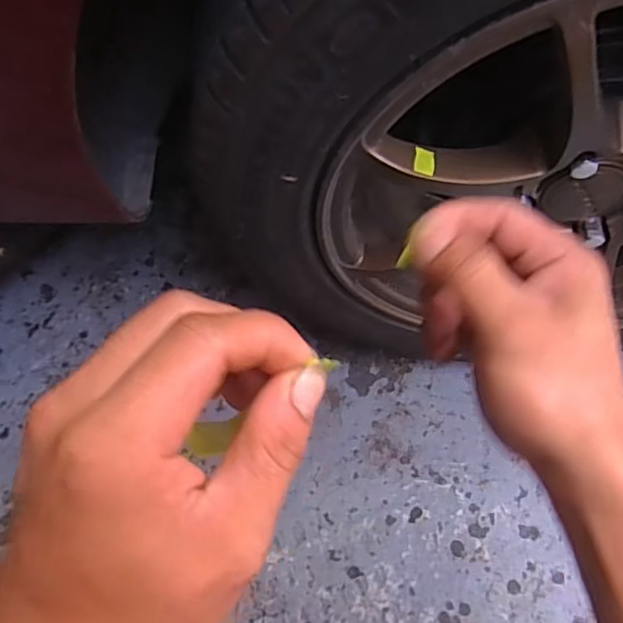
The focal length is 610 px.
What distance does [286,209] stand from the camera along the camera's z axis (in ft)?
1.40

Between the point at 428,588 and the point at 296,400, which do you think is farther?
the point at 428,588

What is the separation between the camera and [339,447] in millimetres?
670

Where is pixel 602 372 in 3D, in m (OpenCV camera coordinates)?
(0.116, 0.024, 0.237)

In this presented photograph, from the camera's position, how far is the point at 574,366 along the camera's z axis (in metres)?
0.23

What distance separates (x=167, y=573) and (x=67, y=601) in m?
0.03

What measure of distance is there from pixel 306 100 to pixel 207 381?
0.708 feet

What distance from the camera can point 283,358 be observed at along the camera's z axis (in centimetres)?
19.4

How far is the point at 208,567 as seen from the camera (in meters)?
0.17

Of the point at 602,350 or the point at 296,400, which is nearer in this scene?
the point at 296,400

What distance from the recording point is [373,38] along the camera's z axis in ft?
0.98

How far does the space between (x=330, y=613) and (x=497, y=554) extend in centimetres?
17.7

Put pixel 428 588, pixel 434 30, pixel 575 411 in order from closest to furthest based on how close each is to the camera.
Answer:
pixel 575 411 < pixel 434 30 < pixel 428 588

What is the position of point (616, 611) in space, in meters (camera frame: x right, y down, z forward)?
(0.131, 0.129, 0.258)

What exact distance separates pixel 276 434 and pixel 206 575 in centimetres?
4.4

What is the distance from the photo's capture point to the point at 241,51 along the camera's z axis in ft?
1.08

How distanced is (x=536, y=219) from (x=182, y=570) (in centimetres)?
19.4

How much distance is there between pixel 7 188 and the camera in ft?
2.17

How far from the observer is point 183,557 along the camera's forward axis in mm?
172

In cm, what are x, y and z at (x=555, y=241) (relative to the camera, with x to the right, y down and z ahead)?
(10.3, -3.0, 25.3)

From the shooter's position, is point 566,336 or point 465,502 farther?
point 465,502

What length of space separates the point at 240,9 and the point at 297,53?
0.127ft

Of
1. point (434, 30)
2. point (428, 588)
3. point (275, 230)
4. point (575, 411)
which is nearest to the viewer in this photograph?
point (575, 411)
